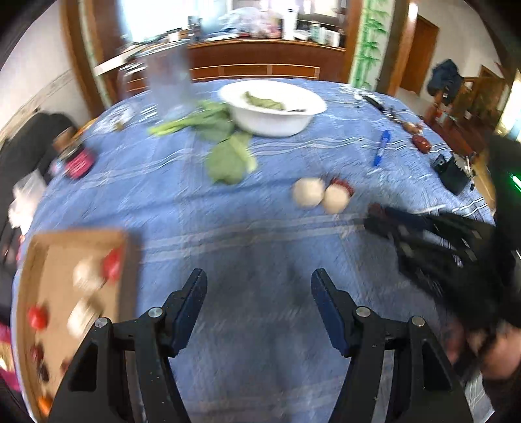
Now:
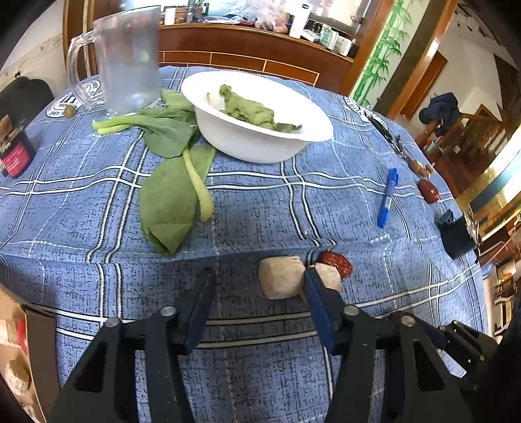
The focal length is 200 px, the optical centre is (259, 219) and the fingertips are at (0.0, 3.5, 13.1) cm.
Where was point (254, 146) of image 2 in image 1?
[277, 125]
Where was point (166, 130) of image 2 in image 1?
[214, 125]
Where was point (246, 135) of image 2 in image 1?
[271, 118]
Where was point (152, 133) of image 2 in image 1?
[203, 128]
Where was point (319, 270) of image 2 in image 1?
[331, 189]
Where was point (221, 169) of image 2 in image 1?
[256, 144]
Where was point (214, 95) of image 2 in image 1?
[241, 99]
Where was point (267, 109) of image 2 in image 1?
[278, 102]
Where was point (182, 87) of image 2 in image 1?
[216, 96]
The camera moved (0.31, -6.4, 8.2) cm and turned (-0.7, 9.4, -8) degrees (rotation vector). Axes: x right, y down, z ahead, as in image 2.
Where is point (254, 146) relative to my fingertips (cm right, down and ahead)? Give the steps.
Match in image 1: (277, 125)
Lens distortion: too large to triangulate
Depth ≈ 15.6 cm
Right of the camera ≈ -0.4 cm
Down from the camera ≈ -5.9 cm
Offset = (right, down, depth) - fingertips = (-0.4, -5.9, 15.6) - (0.0, 3.5, 13.1) = (-0.4, -9.4, 2.5) cm
Would closing now pinch that exact spot? no
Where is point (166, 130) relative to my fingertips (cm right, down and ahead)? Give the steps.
Match in image 1: (214, 125)
Lens distortion: too large to triangulate
Depth ≈ 16.5 cm
Right of the camera ≈ -9.0 cm
Down from the camera ≈ -8.5 cm
Offset = (right, down, depth) - fingertips = (-9.0, -8.5, 16.5) - (0.0, 3.5, 13.1) = (-9.0, -12.0, 3.4) cm
Would closing now pinch that exact spot? no
